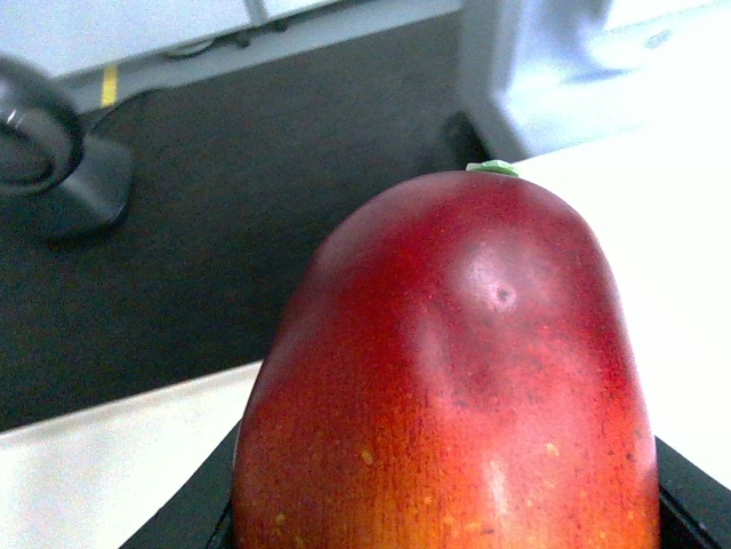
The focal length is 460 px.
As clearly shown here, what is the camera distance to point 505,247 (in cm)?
7.0

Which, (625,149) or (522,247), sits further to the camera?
(625,149)

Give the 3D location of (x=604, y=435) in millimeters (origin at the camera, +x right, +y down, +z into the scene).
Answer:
(30, 20, 61)

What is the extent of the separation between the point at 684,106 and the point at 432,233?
33.5 cm

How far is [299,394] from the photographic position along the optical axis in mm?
66

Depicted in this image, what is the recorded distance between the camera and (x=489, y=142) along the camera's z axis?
36.2cm

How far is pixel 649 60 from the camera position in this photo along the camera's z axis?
0.976ft

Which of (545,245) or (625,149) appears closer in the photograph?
(545,245)

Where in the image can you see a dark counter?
[230,219]

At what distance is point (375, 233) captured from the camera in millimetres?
75

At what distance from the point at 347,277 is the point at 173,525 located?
4.2 centimetres

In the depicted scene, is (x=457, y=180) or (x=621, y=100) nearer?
(x=457, y=180)

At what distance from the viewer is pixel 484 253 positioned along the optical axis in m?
0.070

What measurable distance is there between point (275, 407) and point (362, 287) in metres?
0.022

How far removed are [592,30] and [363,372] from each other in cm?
29.9

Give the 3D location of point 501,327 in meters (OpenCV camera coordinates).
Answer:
(0.018, 0.006, 0.065)

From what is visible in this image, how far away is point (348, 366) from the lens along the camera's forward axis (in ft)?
0.212

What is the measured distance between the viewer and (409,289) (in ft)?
0.221
